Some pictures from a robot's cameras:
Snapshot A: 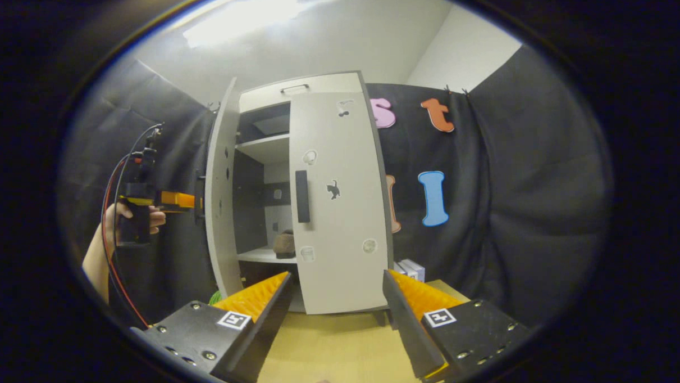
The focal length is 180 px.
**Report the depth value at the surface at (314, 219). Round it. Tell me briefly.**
The surface at (314, 219) sits 0.43 meters from the camera.

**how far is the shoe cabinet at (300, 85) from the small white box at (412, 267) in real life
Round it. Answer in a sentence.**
The Euclidean distance from the small white box at (412, 267) to the shoe cabinet at (300, 85) measures 0.86 meters.

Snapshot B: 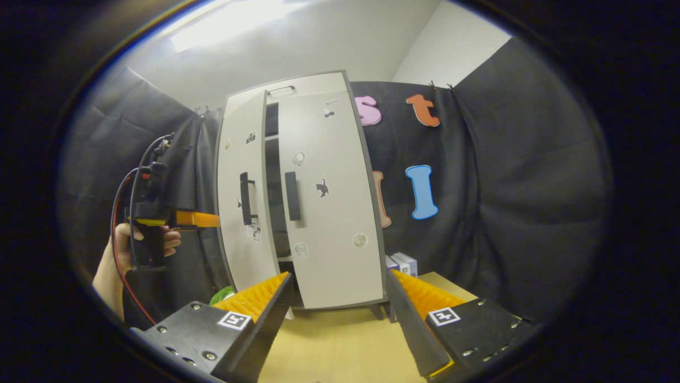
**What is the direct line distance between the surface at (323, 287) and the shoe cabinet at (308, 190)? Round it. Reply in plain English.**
Straight-line distance, the surface at (323, 287) to the shoe cabinet at (308, 190): 0.32 meters.

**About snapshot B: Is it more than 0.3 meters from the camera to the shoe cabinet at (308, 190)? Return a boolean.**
True

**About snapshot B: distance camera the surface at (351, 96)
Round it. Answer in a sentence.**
The z-distance from the camera to the surface at (351, 96) is 0.56 meters.

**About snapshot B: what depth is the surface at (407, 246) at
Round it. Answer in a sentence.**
The range from the camera to the surface at (407, 246) is 0.84 meters.

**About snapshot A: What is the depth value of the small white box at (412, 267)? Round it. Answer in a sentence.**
The z-distance from the camera to the small white box at (412, 267) is 0.52 meters.

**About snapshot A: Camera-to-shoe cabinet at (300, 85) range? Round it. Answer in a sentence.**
Judging by eye, the shoe cabinet at (300, 85) is 0.59 meters from the camera.

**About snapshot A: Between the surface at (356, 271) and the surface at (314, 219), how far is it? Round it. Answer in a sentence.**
The estimated distance from the surface at (356, 271) to the surface at (314, 219) is 0.20 meters.

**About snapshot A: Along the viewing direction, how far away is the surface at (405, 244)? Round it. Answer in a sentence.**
From where the picture was taken, the surface at (405, 244) is about 0.80 meters away.

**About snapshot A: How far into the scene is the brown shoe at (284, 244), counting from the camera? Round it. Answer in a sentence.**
The camera sees the brown shoe at (284, 244) at a depth of 0.50 meters.

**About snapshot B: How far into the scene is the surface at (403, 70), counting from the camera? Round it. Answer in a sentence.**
The surface at (403, 70) has a depth from the camera of 1.48 meters.

